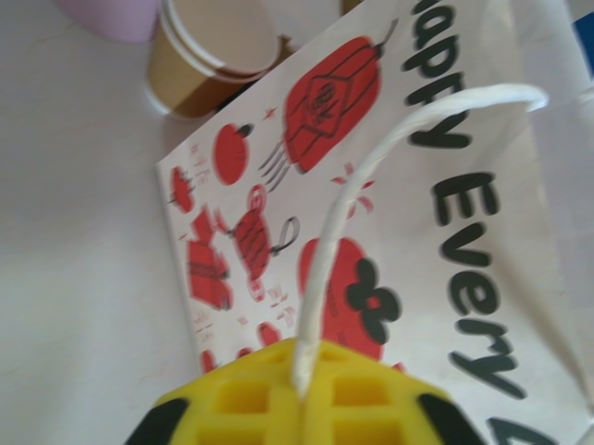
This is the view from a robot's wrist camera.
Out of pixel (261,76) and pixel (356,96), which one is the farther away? pixel (261,76)
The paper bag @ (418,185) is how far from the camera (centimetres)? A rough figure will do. 12
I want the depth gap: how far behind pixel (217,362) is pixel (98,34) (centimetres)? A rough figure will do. 6
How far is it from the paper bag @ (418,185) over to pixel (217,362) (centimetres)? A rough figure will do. 19
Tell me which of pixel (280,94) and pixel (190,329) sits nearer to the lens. pixel (280,94)
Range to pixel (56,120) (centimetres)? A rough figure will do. 27
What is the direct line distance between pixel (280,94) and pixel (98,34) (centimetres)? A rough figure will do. 23
